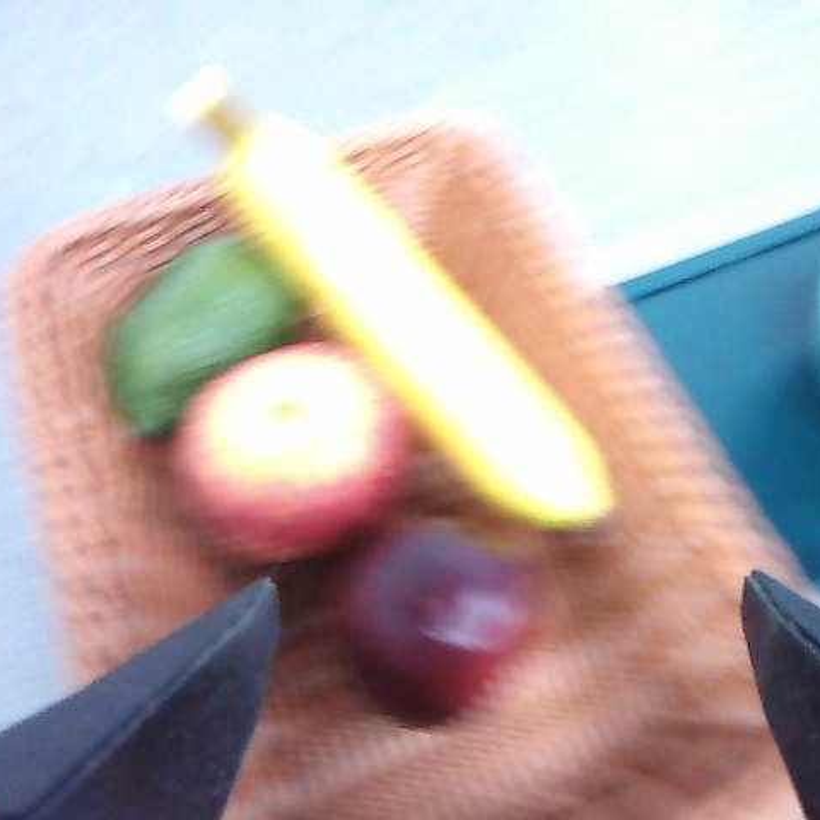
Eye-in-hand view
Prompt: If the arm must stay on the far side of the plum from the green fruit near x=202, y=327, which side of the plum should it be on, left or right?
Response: right

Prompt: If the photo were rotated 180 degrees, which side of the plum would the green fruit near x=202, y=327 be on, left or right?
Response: right

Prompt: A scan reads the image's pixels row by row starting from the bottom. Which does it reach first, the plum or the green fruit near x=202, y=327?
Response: the plum

